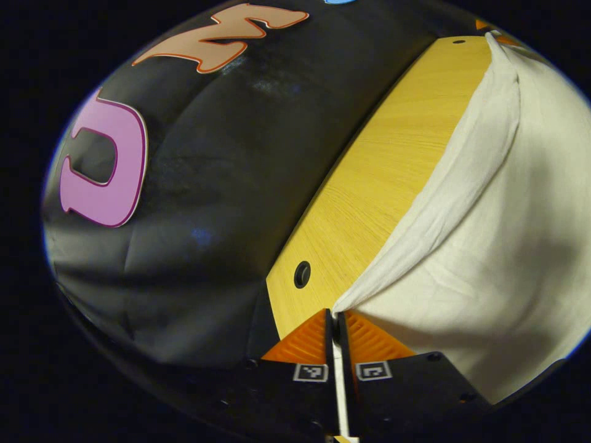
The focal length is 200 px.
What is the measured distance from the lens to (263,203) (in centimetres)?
36.4

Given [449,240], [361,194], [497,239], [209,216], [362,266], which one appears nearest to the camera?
[497,239]

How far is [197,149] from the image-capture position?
0.929 feet

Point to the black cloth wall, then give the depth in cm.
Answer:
(205, 203), 32.7 cm

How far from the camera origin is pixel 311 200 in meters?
0.395

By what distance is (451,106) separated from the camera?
168 mm

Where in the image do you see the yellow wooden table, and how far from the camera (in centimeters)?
(383,173), 25.1 centimeters

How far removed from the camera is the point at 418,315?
11.7 cm

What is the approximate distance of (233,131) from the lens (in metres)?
0.292

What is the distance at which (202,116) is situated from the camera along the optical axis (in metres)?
0.260

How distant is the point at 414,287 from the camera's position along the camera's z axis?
0.431 ft

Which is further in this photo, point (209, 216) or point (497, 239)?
point (209, 216)

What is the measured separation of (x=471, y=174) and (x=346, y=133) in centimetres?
28.5

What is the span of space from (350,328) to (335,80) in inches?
17.08

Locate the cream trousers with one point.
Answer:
[513,246]

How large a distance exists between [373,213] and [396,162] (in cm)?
9.2

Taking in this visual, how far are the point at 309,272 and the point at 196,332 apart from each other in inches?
14.19

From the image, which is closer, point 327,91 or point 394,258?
point 394,258

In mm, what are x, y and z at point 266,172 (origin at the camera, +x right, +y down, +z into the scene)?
(-53, -98, 340)

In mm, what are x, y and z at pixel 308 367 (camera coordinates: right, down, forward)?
(1, 72, 64)
